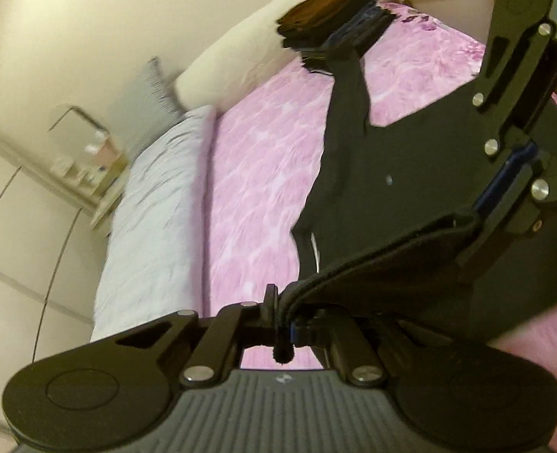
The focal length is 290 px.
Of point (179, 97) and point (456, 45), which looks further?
point (179, 97)

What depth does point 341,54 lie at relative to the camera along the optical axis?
2.582ft

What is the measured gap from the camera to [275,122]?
36.36 inches

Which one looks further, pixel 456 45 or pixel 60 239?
pixel 60 239

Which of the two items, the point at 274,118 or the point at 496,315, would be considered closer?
the point at 496,315

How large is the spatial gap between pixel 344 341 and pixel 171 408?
50mm

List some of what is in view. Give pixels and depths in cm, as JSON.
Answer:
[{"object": "pink bed cover", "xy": [258, 160], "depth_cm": 86.6}, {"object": "black garment", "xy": [367, 176], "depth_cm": 54.6}]

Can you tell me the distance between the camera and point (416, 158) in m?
0.480

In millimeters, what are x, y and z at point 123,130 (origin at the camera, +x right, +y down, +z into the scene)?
(-827, -506, 1317)

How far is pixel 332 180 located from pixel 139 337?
0.558 metres

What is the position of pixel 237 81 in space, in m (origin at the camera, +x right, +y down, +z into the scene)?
(-0.189, -0.659, 1.187)

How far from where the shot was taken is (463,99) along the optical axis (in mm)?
451

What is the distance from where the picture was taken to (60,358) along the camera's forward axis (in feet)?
0.180

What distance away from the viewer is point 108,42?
1106mm

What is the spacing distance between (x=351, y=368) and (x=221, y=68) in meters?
1.344

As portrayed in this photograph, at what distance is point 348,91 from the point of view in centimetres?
73.2

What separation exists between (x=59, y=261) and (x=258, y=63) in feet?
5.500

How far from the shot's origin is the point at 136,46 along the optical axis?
115.2 cm
